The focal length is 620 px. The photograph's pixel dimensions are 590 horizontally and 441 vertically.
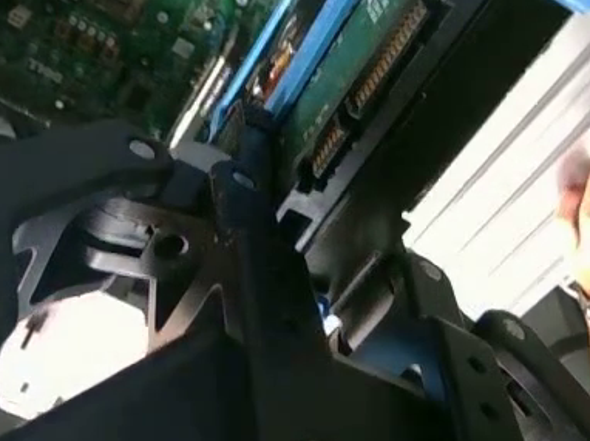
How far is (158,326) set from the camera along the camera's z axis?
10.5cm

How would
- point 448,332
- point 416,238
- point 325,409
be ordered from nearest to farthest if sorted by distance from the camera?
1. point 325,409
2. point 448,332
3. point 416,238

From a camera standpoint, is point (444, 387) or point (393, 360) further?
point (393, 360)

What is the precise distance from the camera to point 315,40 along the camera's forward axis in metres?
0.154

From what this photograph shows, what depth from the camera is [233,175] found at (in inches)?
4.70

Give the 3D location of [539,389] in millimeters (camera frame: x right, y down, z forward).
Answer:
(42, 29, 108)

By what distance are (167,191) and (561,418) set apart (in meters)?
0.077

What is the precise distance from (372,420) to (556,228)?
49.8cm

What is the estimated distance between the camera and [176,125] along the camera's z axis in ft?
1.304

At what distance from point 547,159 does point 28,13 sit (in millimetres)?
415

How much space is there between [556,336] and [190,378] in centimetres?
73.1

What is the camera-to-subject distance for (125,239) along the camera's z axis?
106 mm

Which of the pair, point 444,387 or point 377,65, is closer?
point 444,387

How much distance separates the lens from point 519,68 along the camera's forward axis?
113 millimetres

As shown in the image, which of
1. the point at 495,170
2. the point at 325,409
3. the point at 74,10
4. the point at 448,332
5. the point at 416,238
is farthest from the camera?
the point at 416,238

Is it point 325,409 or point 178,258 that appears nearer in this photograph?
point 325,409

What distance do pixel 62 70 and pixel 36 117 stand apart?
0.147 ft

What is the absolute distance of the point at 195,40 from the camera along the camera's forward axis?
43.4 cm

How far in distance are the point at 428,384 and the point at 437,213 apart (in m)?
0.458

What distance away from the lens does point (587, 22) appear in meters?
0.443

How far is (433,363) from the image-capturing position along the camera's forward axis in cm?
9.6

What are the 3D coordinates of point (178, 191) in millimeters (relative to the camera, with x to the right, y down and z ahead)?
(-22, -5, 112)

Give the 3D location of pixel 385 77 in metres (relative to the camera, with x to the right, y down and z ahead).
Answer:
(0.017, -0.027, 0.117)
